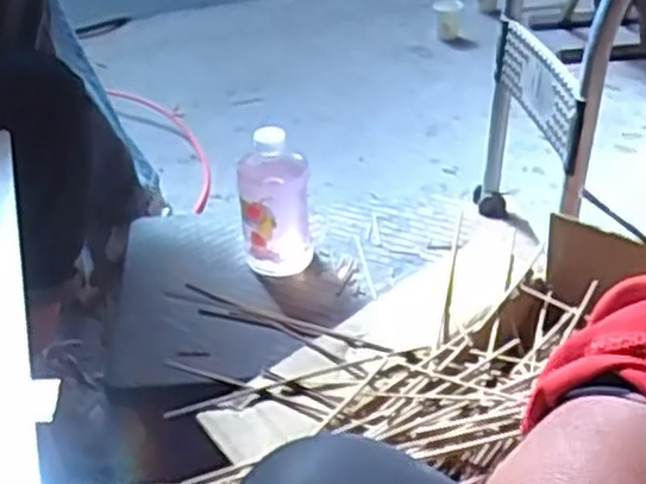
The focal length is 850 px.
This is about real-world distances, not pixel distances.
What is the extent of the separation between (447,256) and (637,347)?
0.869m

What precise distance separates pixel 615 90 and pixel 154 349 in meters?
1.147

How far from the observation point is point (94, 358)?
122.6 cm

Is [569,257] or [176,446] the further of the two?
[176,446]

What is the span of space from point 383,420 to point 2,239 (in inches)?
14.12

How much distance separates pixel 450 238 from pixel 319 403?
1.491ft

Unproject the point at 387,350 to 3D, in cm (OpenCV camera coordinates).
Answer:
(6.2, 10.5, 83.7)

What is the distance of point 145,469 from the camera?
101.2cm

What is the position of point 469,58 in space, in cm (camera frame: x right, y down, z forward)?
(34.3, -43.0, 200.0)

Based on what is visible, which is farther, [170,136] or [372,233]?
[170,136]

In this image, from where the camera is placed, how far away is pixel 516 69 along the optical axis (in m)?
1.105

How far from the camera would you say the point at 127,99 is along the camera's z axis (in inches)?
71.57

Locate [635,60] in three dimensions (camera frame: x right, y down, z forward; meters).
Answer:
(0.670, -0.391, 1.847)

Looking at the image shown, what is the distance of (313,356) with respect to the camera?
825 millimetres

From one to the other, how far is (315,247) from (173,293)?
0.206 m

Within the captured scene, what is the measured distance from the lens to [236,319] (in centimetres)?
107.3

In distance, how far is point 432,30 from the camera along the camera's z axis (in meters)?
2.081

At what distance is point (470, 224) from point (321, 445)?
2.594 ft

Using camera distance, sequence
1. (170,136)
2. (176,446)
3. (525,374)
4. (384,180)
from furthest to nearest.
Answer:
1. (170,136)
2. (384,180)
3. (176,446)
4. (525,374)

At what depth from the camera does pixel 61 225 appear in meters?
1.020

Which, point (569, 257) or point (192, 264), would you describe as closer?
point (569, 257)

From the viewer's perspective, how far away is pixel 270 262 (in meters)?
1.128

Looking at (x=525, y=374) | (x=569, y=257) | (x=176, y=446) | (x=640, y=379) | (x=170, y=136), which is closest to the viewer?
(x=640, y=379)
